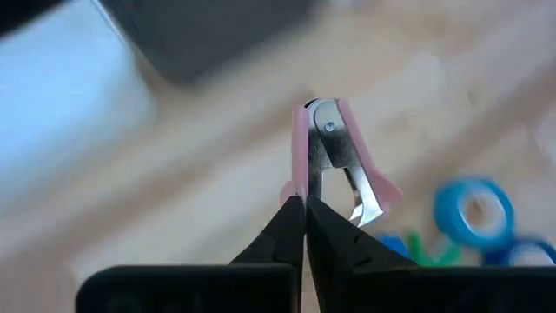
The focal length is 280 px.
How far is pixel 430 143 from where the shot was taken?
0.943 feet

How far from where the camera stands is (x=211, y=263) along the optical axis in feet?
0.807

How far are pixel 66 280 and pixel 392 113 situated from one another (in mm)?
336

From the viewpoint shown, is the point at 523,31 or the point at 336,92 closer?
the point at 336,92

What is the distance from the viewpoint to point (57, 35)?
273 mm

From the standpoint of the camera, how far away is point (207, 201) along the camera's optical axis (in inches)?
10.11

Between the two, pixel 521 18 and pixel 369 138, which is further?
pixel 521 18

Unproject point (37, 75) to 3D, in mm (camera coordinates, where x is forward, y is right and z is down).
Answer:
(265, -230, -80)

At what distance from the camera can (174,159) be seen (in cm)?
26.2

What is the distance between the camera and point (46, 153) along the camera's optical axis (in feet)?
0.826

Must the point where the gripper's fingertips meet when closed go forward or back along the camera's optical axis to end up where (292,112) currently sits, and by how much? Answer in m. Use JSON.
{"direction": "forward", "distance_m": 0.172}

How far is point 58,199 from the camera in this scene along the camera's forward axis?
0.246m

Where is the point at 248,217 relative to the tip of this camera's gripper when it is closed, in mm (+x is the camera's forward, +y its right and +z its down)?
(147, -39, 34)

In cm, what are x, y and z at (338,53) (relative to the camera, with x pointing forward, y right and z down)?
(30.1, 6.3, -11.3)

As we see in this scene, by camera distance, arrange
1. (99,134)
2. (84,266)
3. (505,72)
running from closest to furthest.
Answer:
(84,266) → (99,134) → (505,72)

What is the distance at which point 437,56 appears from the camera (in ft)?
1.019

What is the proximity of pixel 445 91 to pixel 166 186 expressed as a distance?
30.2cm

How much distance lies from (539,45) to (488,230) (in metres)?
0.239

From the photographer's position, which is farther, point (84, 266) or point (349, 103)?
point (349, 103)

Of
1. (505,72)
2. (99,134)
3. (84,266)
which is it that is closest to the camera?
(84,266)

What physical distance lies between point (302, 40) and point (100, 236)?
0.890ft

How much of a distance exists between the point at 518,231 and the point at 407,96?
0.568ft

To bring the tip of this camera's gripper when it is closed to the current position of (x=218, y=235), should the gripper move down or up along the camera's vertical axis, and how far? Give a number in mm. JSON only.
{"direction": "down", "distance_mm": 49}

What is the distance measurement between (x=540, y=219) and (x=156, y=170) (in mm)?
380

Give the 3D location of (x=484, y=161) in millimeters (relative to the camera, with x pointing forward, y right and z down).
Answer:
(289, 212, 2)

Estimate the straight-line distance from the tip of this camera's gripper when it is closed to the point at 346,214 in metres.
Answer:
0.167

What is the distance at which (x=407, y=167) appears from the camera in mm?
280
